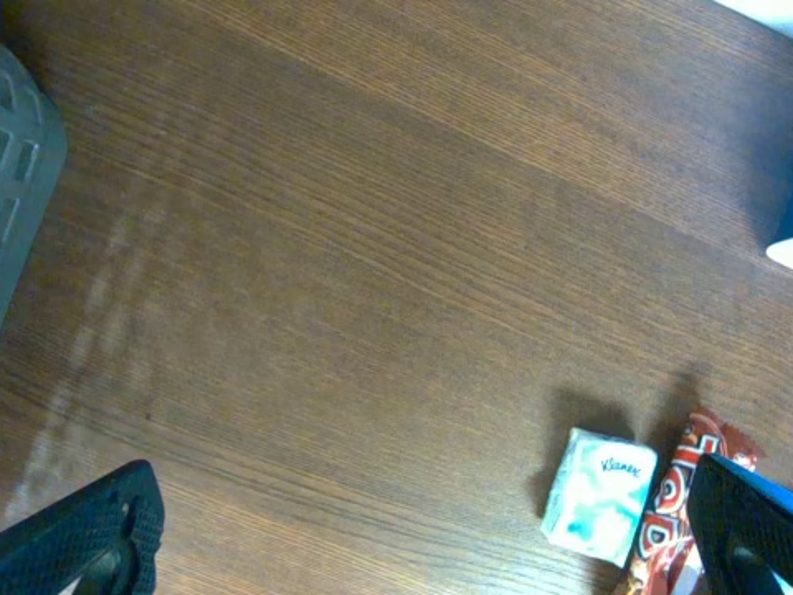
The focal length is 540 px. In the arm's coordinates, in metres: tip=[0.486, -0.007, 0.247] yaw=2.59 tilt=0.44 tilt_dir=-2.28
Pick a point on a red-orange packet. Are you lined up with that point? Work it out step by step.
Red-orange packet: at (661, 559)
Spot straight below the gripper: (397, 342)
Error right in the picture ≈ 0.168 m
Error up in the picture ≈ -0.134 m
Picture right, in the arm's axes = (cos(yaw), sin(yaw)) = (cos(2.59), sin(2.59)) = (-0.852, 0.524)
Picture up, in the arm's axes = (-sin(yaw), cos(yaw)) = (-0.524, -0.852)
Move = error right × picture right + error up × picture up = 0.168 × (-0.852, 0.524) + (-0.134) × (-0.524, -0.852) = (-0.073, 0.202) m
New position = tip + move = (0.486, -0.007) + (-0.073, 0.202) = (0.413, 0.195) m
Distance to move = √((-0.073)² + 0.202²) = 0.215 m
Lined up (within 0.02 m)? 0.215 ≥ 0.02, so no
